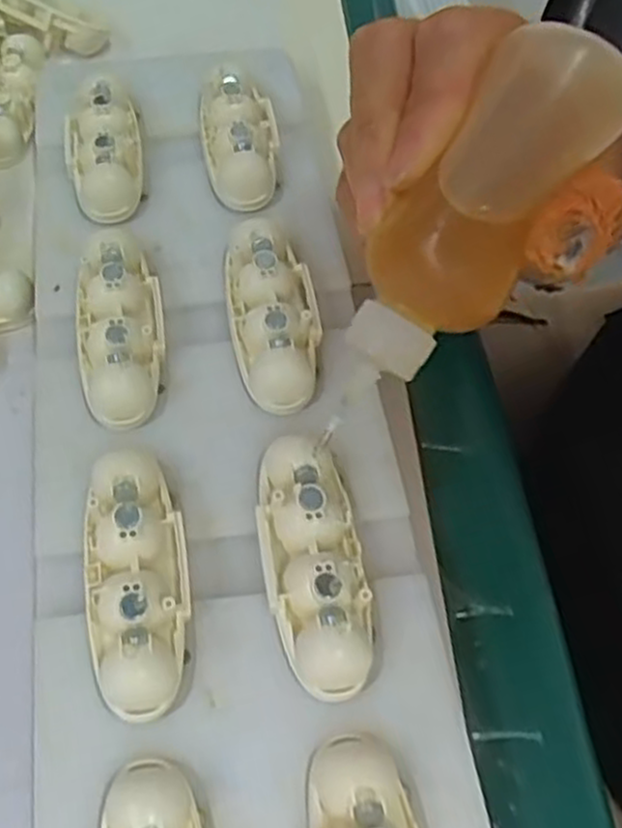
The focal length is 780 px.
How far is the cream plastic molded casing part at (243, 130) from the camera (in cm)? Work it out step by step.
Endpoints: (229, 65), (250, 213)
Physical span ≈ 5.2 cm
Apparent span = √((250 - 229)² + (213 - 65)²) = 149 px
Distance = focal length · physical span / apparent span = 780 · 5.2 / 149 = 27.2 cm
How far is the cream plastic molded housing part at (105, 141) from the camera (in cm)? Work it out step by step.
Endpoints: (98, 76), (110, 225)
Physical span ≈ 5.2 cm
Apparent span = √((110 - 98)² + (225 - 76)²) = 149 px
Distance = focal length · physical span / apparent span = 780 · 5.2 / 149 = 27.2 cm
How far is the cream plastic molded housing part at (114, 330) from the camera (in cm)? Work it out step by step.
Endpoints: (114, 230), (125, 429)
Physical span ≈ 5.9 cm
Apparent span = √((125 - 114)² + (429 - 230)²) = 199 px
Distance = focal length · physical span / apparent span = 780 · 5.9 / 199 = 23.1 cm
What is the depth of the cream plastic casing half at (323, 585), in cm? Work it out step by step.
Endpoints: (283, 436), (344, 700)
Physical span ≈ 6.8 cm
Apparent span = √((344 - 283)² + (700 - 436)²) = 271 px
Distance = focal length · physical span / apparent span = 780 · 6.8 / 271 = 19.6 cm
